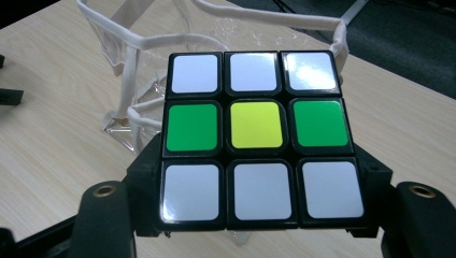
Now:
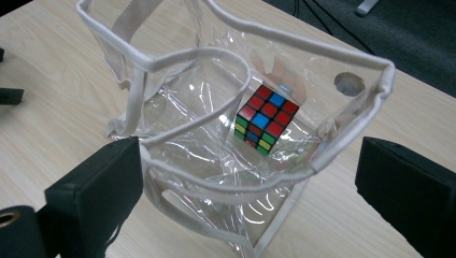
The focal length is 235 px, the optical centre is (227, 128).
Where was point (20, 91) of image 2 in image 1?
[20, 92]
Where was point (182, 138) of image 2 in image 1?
hidden
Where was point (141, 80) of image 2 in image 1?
[134, 56]
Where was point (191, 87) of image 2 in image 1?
hidden
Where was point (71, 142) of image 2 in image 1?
[69, 137]
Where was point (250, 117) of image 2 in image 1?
moved
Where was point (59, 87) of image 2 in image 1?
[57, 89]
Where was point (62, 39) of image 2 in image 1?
[60, 46]
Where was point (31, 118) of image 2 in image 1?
[30, 117]
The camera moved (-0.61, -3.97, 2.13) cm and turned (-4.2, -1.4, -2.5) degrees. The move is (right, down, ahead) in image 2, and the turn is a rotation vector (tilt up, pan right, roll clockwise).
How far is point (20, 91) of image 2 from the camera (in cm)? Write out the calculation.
Match in image 1: (20, 92)
Lens distortion: small
Without the rotation = (20, 92) rotated by (4.2, 1.4, 2.5) degrees = (29, 66)
Disparity in y = 66 − 91 = -25 px
Pixels from centre = 66 − 128 = -62 px
Depth = (focal length × move down − pixels from centre × move ahead) / disparity = (235 × (-3.97) − (-62) × 2.13) / (-25) = (-932.95 − (-132.06)) / (-25) = -800.89 / (-25) = 32.0 cm
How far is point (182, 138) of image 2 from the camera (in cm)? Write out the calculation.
Match in image 1: hidden, so can't triangulate
Estimated depth ≈ 31.7 cm
